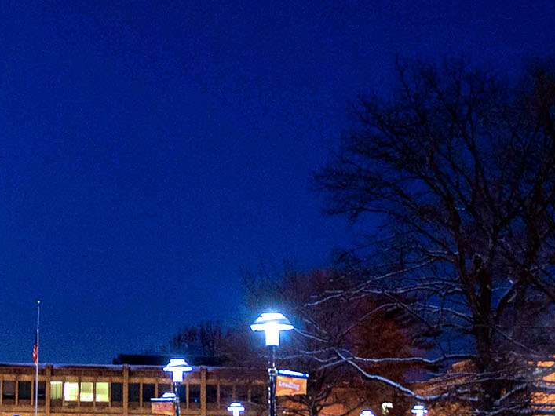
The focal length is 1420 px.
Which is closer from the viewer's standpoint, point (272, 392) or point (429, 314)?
point (272, 392)

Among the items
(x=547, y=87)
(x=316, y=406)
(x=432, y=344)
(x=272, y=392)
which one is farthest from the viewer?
(x=316, y=406)

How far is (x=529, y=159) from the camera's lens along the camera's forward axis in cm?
4021

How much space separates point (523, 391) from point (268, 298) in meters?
25.2

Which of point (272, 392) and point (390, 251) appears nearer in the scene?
point (272, 392)

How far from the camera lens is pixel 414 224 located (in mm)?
42696

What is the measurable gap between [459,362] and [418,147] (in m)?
7.17

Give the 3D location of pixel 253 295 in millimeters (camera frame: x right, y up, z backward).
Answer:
(-1164, -4152, -67445)

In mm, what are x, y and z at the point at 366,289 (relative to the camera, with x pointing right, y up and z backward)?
(2535, -2326, -40864)

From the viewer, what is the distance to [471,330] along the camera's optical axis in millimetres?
42530

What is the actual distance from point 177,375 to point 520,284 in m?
12.0

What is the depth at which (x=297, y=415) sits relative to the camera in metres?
76.9

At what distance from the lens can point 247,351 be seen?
260 ft

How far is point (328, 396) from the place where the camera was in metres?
78.8

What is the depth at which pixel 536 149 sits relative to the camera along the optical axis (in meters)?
40.2

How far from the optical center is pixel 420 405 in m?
46.3

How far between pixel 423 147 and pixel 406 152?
21.2 inches

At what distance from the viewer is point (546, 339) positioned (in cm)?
3944

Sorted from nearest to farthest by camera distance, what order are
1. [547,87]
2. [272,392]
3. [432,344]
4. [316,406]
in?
[272,392]
[547,87]
[432,344]
[316,406]

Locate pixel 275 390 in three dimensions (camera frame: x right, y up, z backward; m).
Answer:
(-0.03, -2.94, -22.96)

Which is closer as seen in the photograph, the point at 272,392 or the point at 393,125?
the point at 272,392

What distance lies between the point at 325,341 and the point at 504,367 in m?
5.46

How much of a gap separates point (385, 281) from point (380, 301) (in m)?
2.66
